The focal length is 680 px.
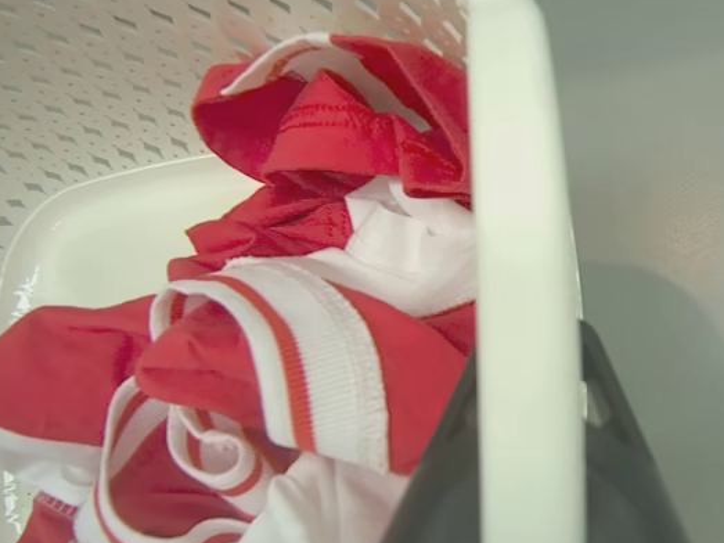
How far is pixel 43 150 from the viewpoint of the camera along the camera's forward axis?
0.28 metres

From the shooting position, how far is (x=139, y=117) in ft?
0.87

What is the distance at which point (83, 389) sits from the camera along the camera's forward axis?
0.19m

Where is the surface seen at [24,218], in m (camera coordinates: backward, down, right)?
(-0.288, -0.018, -0.116)

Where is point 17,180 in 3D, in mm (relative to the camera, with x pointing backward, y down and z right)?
(-281, -30, -115)

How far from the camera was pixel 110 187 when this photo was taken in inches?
11.43

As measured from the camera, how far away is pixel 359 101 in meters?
0.19

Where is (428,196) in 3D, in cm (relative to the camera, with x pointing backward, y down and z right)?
(-18.0, -1.9, 1.7)

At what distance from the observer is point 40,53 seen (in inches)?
9.47

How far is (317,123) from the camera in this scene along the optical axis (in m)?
0.20

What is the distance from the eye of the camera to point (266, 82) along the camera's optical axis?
0.674ft

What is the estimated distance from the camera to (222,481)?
0.16 meters
